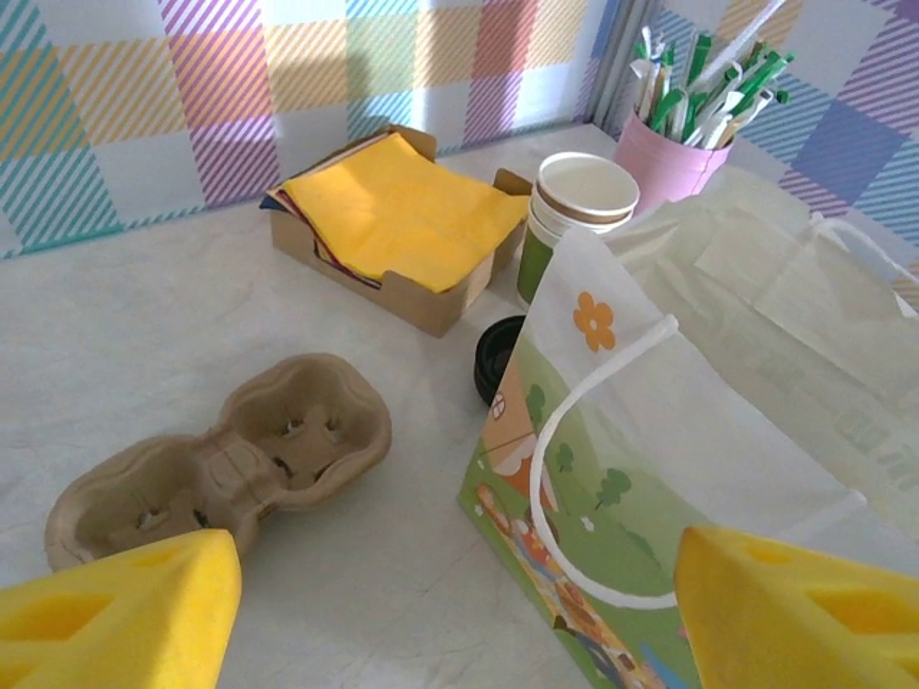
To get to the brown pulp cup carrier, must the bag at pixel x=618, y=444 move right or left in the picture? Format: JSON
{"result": "left"}
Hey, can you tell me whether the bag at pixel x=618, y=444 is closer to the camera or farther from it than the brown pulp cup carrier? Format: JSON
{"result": "closer"}
